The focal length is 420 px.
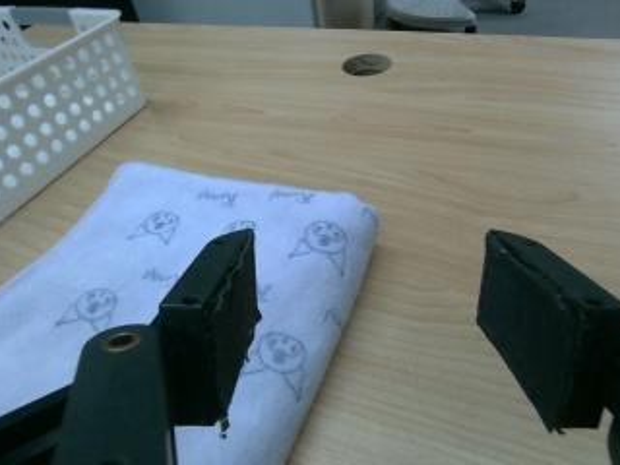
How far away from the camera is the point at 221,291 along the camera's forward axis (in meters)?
0.076

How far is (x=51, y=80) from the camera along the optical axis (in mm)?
319

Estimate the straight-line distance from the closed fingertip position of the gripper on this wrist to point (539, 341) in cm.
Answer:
4.8

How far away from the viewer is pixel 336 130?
1.104 feet

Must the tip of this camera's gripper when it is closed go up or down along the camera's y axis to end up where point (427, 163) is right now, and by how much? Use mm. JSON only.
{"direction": "up", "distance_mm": 55}

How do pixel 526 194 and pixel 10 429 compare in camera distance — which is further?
pixel 526 194

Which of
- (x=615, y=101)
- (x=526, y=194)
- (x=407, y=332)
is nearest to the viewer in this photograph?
(x=407, y=332)

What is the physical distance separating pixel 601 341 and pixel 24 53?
1.774 ft

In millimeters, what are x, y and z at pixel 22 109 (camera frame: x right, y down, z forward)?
(-203, -87, 306)

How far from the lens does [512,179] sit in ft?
0.877

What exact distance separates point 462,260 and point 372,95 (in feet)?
0.644

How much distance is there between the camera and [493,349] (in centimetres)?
19.0

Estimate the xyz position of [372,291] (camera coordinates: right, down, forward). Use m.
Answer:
(0.034, 0.031, 0.223)

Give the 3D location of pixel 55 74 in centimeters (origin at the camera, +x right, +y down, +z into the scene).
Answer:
(-19.0, -11.8, 32.4)

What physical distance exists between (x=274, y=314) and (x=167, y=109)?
291mm

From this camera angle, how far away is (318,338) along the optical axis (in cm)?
18.4

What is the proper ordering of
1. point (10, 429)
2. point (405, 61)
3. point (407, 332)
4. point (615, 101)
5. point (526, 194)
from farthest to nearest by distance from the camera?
point (405, 61), point (615, 101), point (526, 194), point (407, 332), point (10, 429)

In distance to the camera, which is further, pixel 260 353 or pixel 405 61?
pixel 405 61

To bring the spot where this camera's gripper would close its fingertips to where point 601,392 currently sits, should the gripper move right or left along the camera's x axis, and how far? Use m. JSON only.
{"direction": "right", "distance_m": 0.033}

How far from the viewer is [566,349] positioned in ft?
0.218

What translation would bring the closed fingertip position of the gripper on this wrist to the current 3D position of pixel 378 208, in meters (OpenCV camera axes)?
(0.029, -0.022, 0.156)

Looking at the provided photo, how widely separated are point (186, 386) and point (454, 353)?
152mm

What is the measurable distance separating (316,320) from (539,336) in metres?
0.121

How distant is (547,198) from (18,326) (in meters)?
0.297

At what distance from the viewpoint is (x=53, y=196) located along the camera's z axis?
33.1 cm

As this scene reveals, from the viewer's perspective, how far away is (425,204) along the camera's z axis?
0.863 feet

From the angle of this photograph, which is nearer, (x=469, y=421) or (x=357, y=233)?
(x=469, y=421)
